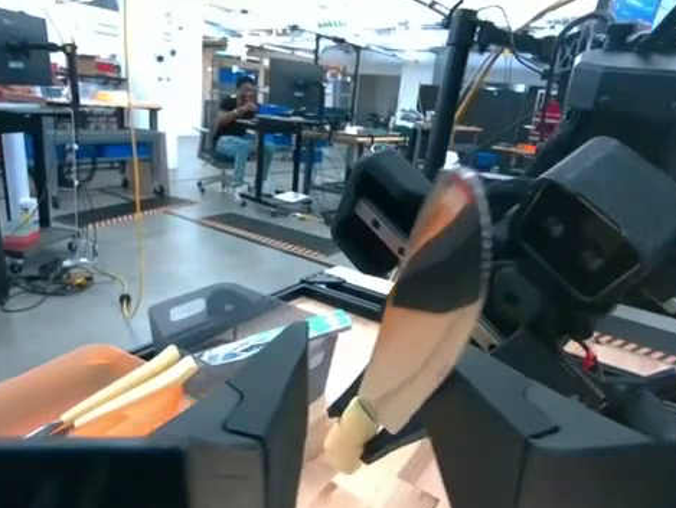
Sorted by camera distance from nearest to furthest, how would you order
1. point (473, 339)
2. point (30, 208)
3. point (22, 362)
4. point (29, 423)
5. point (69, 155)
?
point (473, 339) → point (29, 423) → point (22, 362) → point (30, 208) → point (69, 155)

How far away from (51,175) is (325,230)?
2.44m

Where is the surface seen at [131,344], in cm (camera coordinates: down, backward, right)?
(45.0, -228.1, -103.0)

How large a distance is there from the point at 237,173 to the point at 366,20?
2.33m

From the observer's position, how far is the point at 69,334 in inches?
90.86

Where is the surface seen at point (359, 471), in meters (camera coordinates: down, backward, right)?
(0.202, -0.432, 0.020)

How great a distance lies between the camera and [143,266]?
10.858ft

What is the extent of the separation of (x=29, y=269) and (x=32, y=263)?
8.5 centimetres

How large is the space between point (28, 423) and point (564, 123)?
48.9 centimetres

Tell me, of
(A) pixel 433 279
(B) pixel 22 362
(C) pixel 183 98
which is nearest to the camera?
(A) pixel 433 279

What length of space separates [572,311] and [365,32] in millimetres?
5916

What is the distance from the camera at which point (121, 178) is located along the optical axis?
5.30 meters

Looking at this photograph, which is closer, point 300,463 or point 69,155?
point 300,463

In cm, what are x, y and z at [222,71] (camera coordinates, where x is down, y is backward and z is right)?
(-223.9, -569.7, -142.2)

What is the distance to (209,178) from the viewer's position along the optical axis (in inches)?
235.30

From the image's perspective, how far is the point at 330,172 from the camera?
5.93 m

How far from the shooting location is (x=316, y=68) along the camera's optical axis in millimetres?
4937

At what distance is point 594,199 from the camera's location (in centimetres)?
16.6

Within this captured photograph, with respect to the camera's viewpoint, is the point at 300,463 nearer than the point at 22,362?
Yes

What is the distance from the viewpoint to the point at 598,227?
6.62 inches

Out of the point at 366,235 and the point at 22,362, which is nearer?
the point at 366,235

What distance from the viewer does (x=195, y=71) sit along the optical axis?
559.5cm

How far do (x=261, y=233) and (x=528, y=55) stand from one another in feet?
11.60
